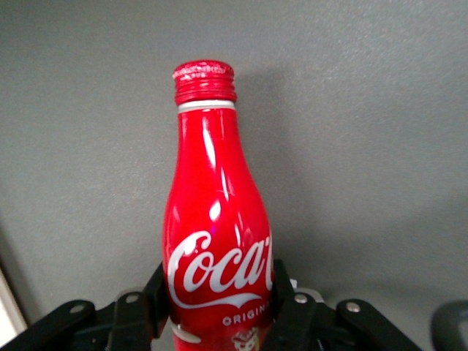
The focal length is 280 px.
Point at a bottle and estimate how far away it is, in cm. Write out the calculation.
Location: (216, 233)
Endpoints: (166, 207), (262, 204)
Span in pixels = sqrt((262 - 166)**2 + (207 - 204)**2) = 96 px
Actual span ~ 3.9 cm
Distance from the camera = focal length * actual span / span in pixels = 280 * 3.9 / 96 = 11.4 cm
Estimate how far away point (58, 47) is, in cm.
18.0
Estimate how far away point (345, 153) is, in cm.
14.9
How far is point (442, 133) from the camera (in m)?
0.139
